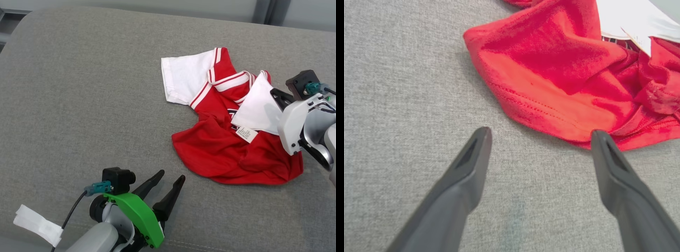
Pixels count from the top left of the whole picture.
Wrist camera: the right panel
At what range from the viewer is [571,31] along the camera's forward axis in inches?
6.00

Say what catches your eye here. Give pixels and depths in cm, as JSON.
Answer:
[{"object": "garment", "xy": [564, 65], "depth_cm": 16.1}]

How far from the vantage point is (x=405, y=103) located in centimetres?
13.3

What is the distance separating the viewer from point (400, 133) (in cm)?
12.6

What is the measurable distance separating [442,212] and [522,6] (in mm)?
192

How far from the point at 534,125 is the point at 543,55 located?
1.75 inches

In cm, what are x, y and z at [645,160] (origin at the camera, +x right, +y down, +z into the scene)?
(11.7, 3.0, 21.0)

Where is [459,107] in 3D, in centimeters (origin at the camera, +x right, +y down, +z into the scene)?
(-3.0, -1.0, 14.6)

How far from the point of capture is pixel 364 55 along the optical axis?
0.438ft

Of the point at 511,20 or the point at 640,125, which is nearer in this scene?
the point at 511,20

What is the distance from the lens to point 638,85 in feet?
0.634

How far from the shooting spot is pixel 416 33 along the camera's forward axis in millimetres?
153

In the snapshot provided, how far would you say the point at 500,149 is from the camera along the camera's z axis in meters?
0.148

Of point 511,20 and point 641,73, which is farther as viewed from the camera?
point 641,73

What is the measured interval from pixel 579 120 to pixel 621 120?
0.035 metres

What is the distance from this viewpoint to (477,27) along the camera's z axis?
0.146m

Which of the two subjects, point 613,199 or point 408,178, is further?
point 408,178

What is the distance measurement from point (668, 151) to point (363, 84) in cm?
25.3
